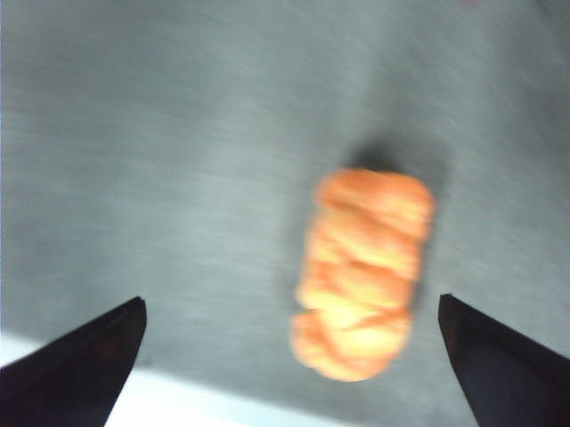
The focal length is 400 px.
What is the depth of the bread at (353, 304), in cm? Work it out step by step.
Physical size ≈ 11.3 cm
Endpoints: (338, 380), (381, 172)
Apparent size = √((381 - 338)² + (380 - 172)²) = 212 px
Depth = focal length · physical size / apparent size = 400 · 11.3 / 212 = 21.3 cm
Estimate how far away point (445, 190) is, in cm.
22.7
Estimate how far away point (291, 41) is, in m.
0.24
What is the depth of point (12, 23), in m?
0.29
